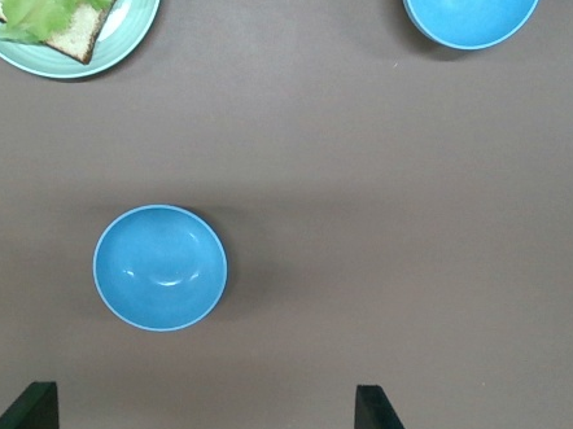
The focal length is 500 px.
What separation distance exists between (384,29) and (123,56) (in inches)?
10.41

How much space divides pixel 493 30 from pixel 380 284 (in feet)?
0.949

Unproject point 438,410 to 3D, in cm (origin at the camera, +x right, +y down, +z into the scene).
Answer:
(18.6, 24.0, 63.7)

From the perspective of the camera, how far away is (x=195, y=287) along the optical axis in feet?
1.779

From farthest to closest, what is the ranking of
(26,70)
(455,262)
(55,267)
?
(455,262) > (55,267) > (26,70)

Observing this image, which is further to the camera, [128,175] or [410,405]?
[410,405]

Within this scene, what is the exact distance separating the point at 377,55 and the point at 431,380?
387 millimetres

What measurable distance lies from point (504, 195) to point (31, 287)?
537 millimetres

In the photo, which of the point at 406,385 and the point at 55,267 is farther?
the point at 406,385

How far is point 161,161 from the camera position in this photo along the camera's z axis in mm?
523

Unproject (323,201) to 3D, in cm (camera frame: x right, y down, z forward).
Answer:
(3.9, -1.4, 55.6)

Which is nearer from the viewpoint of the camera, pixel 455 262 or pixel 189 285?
pixel 189 285

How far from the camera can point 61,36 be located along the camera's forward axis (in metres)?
0.464

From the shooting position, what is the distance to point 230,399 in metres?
0.599

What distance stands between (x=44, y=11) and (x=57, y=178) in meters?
0.167

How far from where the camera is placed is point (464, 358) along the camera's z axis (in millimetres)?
624

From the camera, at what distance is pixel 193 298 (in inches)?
21.06

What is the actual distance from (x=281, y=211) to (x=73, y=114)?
0.796ft

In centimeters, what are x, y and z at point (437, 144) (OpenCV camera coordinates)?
(16.2, -7.6, 55.7)

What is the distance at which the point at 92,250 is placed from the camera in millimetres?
536

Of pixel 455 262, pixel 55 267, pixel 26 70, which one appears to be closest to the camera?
pixel 26 70

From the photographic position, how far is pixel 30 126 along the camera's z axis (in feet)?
1.628

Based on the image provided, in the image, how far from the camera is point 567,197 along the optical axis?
1.938 feet
